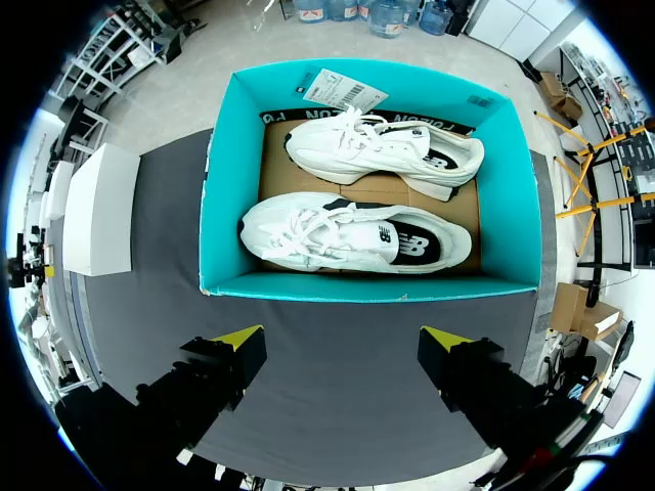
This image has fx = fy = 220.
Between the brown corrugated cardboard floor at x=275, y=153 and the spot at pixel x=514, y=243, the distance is 41.0 cm.
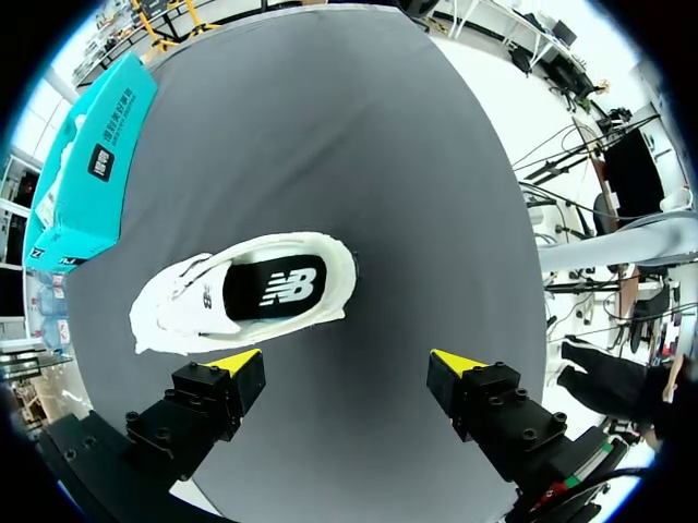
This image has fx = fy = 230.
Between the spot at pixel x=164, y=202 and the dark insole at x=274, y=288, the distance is 23.5 cm.
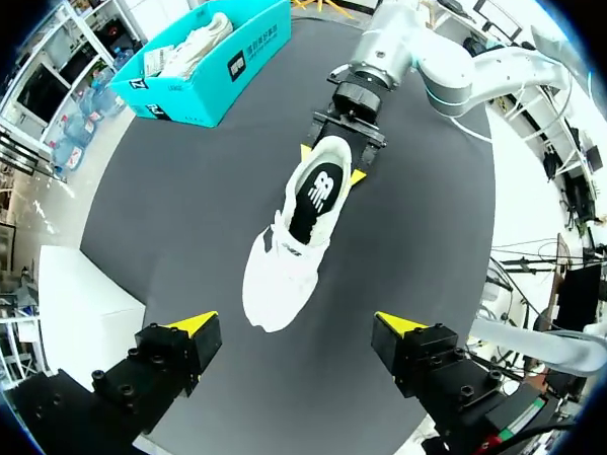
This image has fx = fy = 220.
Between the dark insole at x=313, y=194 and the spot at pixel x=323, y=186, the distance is 1.9 cm.
